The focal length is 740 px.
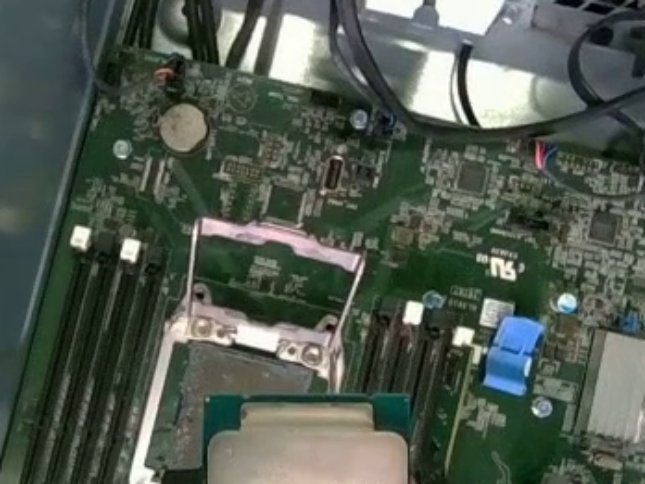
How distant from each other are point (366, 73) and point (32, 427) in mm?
194

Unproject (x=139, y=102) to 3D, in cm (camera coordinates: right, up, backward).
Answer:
(-7.8, 5.9, -30.6)

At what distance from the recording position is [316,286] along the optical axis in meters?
0.308

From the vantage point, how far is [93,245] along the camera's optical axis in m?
0.291

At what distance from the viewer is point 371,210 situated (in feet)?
1.020

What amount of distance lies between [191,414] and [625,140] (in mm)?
221

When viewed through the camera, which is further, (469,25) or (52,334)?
(52,334)

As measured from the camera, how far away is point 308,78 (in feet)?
1.068

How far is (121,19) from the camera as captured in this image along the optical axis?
32.1 centimetres

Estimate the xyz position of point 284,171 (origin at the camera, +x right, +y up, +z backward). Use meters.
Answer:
(-0.016, 0.030, -0.309)

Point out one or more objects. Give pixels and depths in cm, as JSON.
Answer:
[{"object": "cpu cover", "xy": [308, 247], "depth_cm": 30.7}]

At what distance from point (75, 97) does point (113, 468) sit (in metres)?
0.151

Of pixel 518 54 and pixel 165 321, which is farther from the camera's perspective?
pixel 518 54

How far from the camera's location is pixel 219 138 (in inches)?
12.12

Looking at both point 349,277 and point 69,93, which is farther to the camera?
point 349,277

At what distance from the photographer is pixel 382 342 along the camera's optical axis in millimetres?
304

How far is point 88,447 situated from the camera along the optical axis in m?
0.298
